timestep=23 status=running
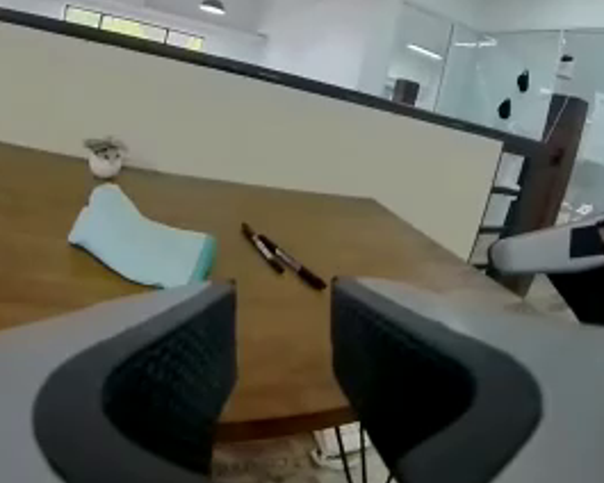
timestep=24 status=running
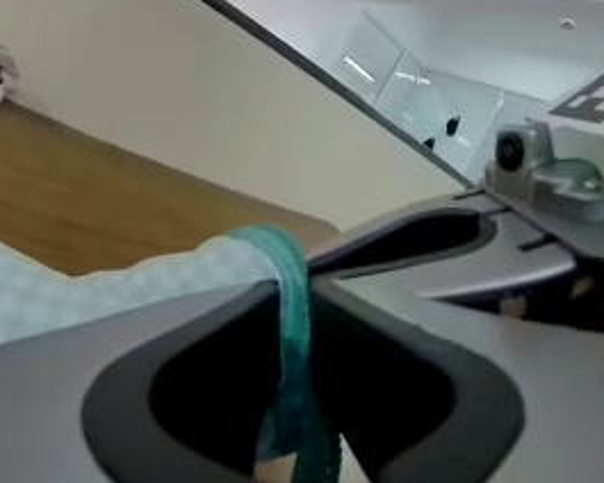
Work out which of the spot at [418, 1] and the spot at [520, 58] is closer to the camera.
Checking the spot at [418, 1] against the spot at [520, 58], the one with less depth is the spot at [418, 1].
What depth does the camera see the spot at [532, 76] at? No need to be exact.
The z-distance from the camera to the spot at [532, 76] is 3.20 m.
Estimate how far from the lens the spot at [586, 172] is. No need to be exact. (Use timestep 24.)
The distance from the camera to the spot at [586, 172] is 0.11 m.
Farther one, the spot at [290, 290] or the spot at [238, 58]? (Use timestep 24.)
Comparing the spot at [238, 58] and the spot at [290, 290], the more distant object is the spot at [238, 58].
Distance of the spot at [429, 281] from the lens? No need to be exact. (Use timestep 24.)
Measured from the camera, the spot at [429, 281] is 0.12 m away.
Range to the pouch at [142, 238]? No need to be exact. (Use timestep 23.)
The depth at the pouch at [142, 238] is 0.40 m.
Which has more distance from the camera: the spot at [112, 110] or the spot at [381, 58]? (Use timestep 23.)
Comparing how far the spot at [381, 58] and the spot at [112, 110] are from the camera, the farther is the spot at [381, 58].
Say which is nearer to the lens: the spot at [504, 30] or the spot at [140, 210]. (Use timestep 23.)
Of the two, the spot at [504, 30] and the spot at [140, 210], the one nearest the camera is the spot at [140, 210].
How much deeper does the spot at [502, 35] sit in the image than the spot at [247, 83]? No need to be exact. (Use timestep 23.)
The front-to-back separation from the spot at [247, 83] back to the spot at [502, 35] is 2.88 m.
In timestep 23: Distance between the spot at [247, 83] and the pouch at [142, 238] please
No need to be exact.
Going straight from the spot at [247, 83] to the pouch at [142, 238] covers 0.47 m.
